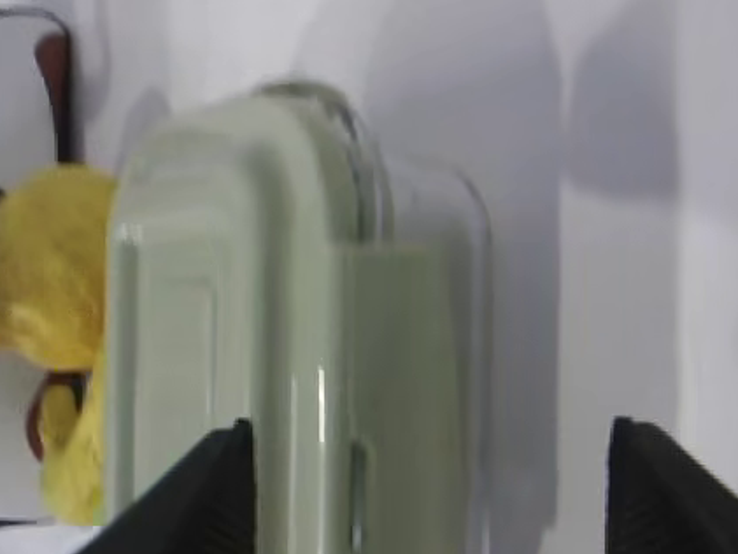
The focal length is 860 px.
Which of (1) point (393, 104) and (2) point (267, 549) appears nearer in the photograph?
(2) point (267, 549)

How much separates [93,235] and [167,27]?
3.59 inches

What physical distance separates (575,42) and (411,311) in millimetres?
69

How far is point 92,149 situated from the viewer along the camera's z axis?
15.89 inches

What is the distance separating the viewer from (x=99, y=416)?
29.5cm

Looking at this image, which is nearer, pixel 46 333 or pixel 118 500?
pixel 118 500

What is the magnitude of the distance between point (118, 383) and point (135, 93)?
0.19 meters

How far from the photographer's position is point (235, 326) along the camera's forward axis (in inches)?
6.41

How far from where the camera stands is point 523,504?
189 millimetres

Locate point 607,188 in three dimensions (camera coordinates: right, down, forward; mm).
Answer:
(48, -18, 171)

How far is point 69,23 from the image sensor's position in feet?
1.41

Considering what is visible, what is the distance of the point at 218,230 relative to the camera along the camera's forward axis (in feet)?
0.56

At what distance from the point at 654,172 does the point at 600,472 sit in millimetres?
61

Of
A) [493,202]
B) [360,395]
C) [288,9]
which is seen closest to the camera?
[360,395]

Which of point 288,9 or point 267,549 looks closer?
point 267,549

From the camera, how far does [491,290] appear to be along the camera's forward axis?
197 millimetres

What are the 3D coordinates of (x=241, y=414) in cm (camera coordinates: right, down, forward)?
(-2.4, 2.6, 16.1)

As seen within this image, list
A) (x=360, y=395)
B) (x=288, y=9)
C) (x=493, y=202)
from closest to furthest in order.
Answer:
1. (x=360, y=395)
2. (x=493, y=202)
3. (x=288, y=9)

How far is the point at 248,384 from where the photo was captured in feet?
0.52

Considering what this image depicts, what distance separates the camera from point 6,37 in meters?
0.40

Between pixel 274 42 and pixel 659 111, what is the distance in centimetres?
14.9

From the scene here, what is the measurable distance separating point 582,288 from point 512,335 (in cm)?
2.3

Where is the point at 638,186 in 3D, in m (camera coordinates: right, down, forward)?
(0.053, -0.018, 0.165)
